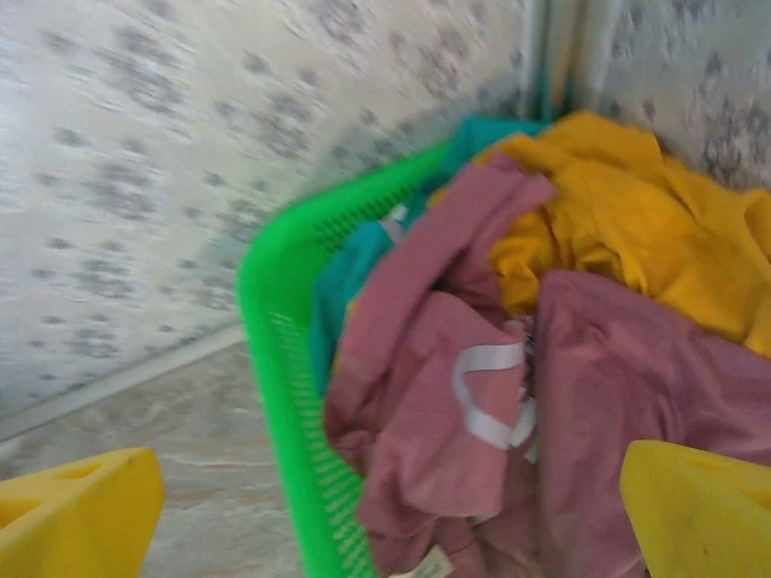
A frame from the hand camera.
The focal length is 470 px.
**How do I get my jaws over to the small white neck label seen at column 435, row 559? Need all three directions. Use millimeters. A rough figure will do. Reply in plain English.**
26 mm right, 176 mm down and 102 mm forward in the gripper frame.

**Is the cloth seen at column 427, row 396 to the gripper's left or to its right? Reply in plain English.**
Right, as far as I can tell.

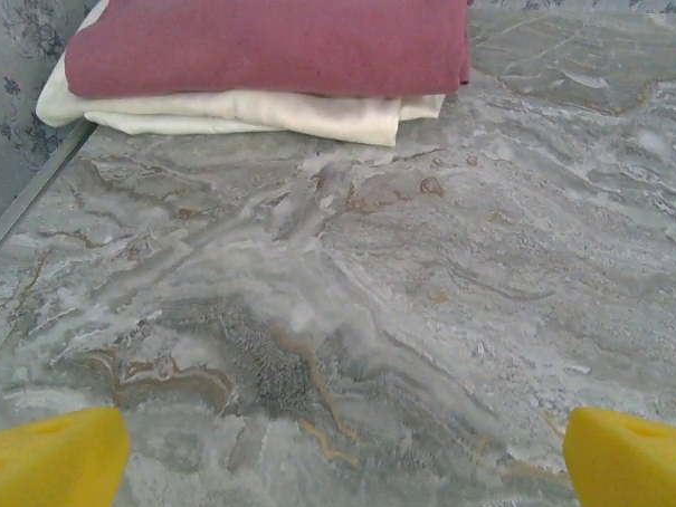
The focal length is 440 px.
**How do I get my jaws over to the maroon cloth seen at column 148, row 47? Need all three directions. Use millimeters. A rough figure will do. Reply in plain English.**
120 mm left, 79 mm up and 227 mm forward in the gripper frame.

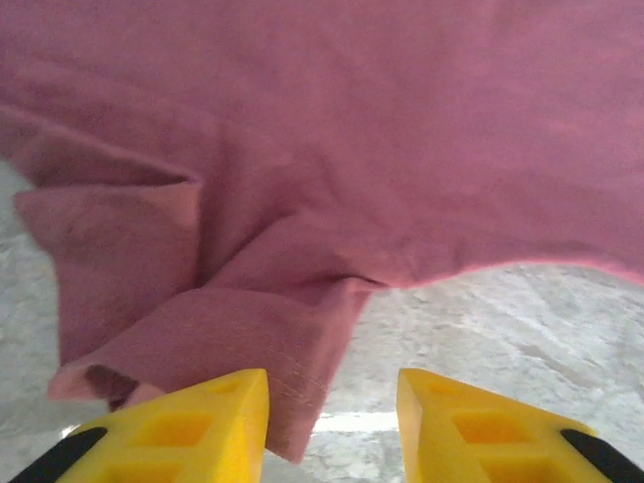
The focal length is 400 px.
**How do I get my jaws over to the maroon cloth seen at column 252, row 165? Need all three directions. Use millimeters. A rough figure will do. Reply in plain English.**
28 mm left, 36 mm up and 66 mm forward in the gripper frame.

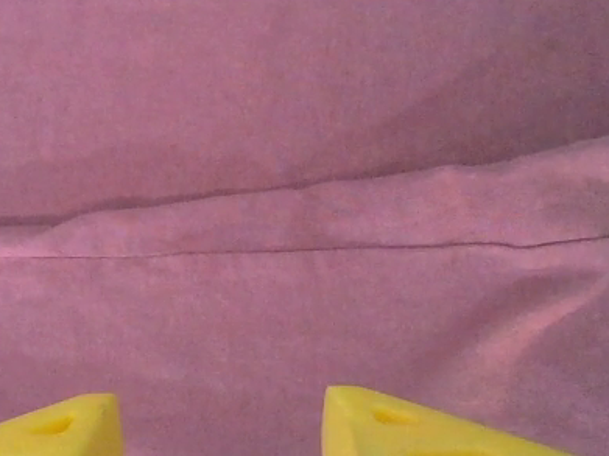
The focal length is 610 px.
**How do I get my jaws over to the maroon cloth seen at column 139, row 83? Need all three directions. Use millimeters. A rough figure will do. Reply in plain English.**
31 mm left, 5 mm up and 173 mm forward in the gripper frame.

